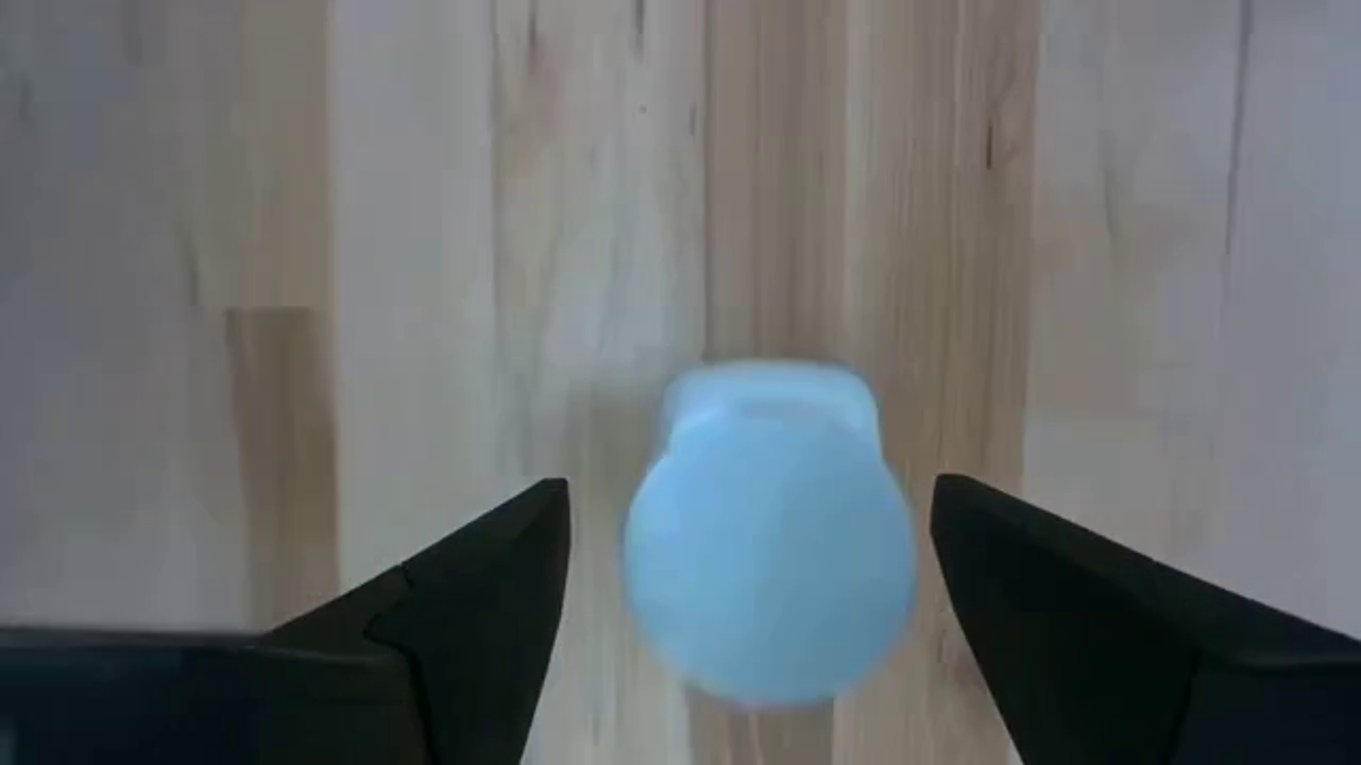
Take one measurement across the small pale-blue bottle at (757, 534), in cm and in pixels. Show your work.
True size ≈ 3.7 cm
Endpoints: (626, 534), (915, 534)
Size in pixels = 915 - 626 = 289 px
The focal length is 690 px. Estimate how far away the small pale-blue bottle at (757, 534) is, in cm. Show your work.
Distance = focal length * true size / size in pixels = 690 * 3.7 / 289 = 8.8 cm
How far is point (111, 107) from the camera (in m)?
0.182
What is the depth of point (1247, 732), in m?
0.053
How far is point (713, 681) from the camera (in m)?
0.090
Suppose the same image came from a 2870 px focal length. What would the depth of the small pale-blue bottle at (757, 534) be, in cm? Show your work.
Distance = focal length * true size / size in pixels = 2870 * 3.7 / 289 = 36.7 cm
